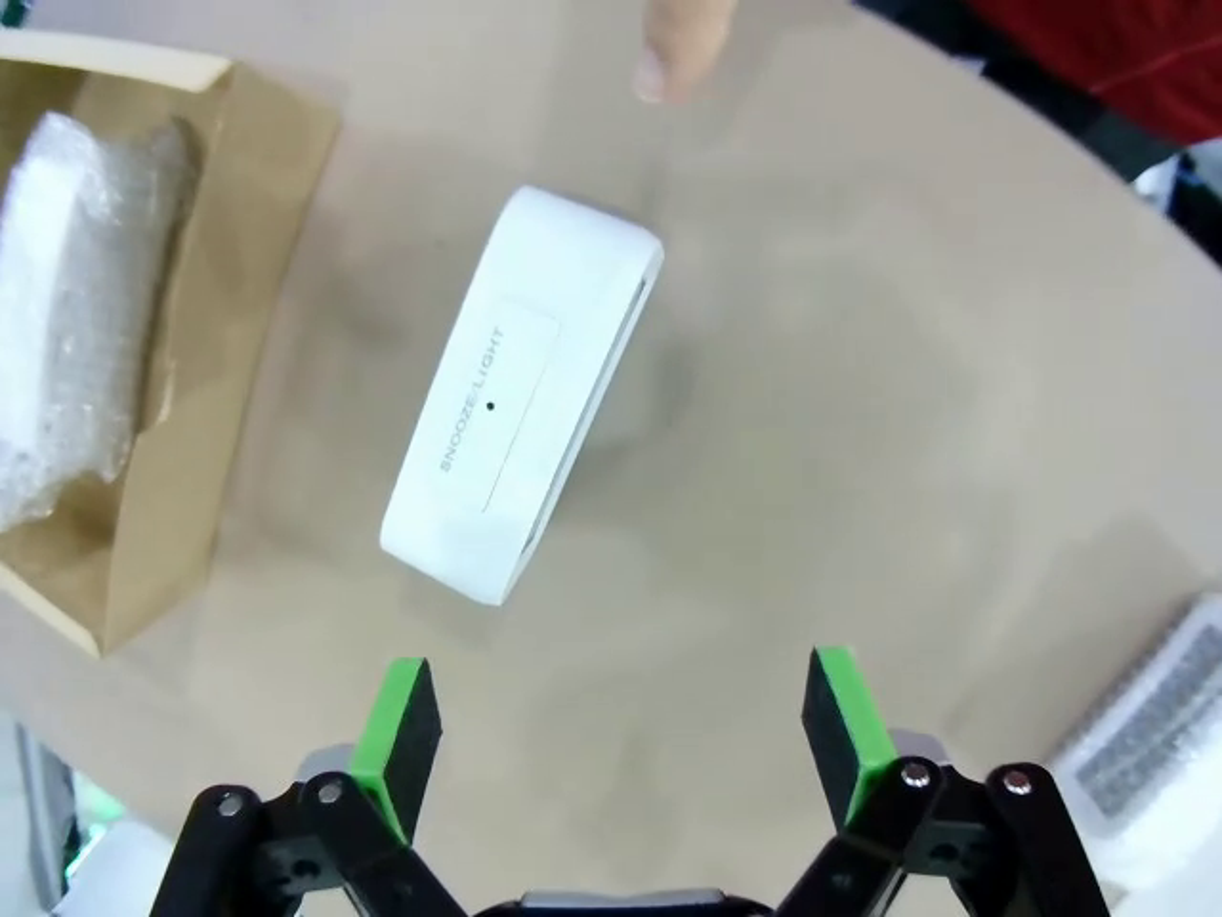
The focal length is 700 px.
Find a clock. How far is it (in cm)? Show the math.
Pixel: (520, 438)
Endpoints: (432, 575), (595, 209)
Size in pixels = sqrt((595 - 432)^2 + (575 - 209)^2) = 401 px
True size ≈ 13.0 cm
Depth = focal length * true size / size in pixels = 700 * 13.0 / 401 = 22.7 cm
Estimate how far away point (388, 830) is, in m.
0.088
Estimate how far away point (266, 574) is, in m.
0.311
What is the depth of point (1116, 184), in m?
0.238
